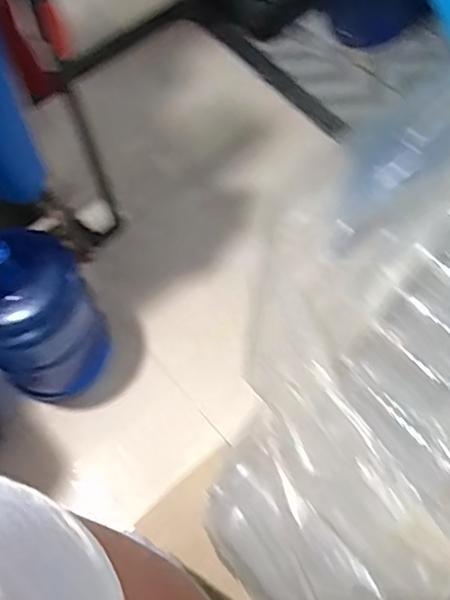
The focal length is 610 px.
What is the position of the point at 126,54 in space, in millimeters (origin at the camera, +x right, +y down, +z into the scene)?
(-330, -821, 1983)

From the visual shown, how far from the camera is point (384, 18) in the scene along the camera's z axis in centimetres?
181.8

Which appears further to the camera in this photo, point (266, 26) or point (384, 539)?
point (266, 26)

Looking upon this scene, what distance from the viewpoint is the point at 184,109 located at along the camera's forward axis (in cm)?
178.2

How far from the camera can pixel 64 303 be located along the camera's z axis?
1114mm

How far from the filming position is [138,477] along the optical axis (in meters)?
1.42

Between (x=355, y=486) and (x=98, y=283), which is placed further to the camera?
(x=98, y=283)

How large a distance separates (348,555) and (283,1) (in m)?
1.83

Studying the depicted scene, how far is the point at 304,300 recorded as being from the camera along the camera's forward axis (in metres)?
0.67

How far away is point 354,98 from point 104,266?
3.403ft

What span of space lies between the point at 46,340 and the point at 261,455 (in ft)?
2.06

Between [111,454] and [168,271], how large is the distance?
1.491 feet

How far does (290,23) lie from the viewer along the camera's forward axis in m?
1.90

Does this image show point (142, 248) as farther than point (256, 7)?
No

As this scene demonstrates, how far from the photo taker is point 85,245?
5.096 ft

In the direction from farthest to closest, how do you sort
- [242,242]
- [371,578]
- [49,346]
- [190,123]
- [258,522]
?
[190,123] > [242,242] > [49,346] > [258,522] > [371,578]

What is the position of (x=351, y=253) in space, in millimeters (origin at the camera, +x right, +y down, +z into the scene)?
(145, -54, 702)

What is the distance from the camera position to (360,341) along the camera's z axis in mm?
727

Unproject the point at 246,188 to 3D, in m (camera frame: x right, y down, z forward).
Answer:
(0.056, -0.288, 1.554)

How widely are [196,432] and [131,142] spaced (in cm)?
87.4

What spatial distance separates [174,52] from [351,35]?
574mm

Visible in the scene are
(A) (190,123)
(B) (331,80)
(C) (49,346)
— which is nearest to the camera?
(C) (49,346)

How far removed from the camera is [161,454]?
1442 mm
